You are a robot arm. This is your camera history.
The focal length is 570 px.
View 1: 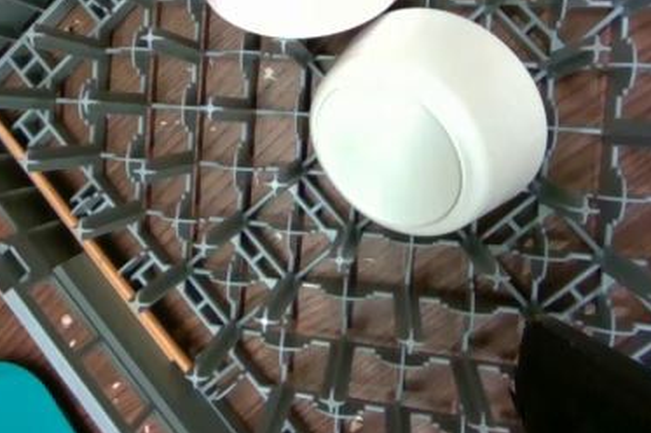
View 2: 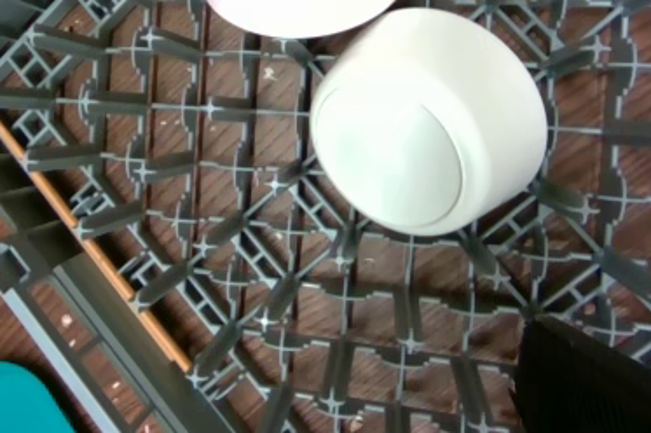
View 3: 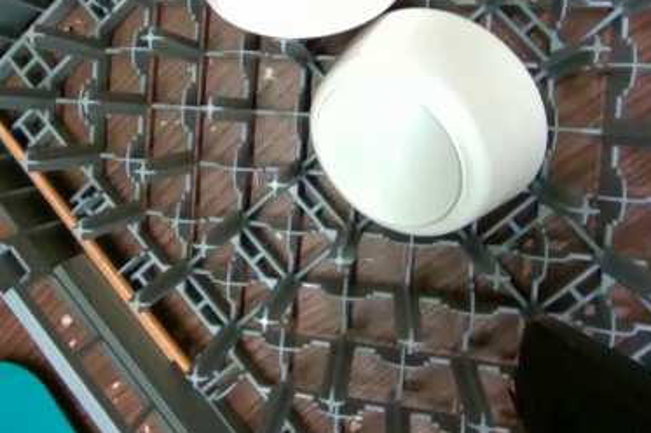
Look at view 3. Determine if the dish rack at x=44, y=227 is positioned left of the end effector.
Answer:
yes
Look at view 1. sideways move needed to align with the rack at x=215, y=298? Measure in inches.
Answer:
Roughly 0.9 in to the left.
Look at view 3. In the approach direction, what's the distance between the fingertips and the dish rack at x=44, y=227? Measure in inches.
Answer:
10.1 in from the fingertips.
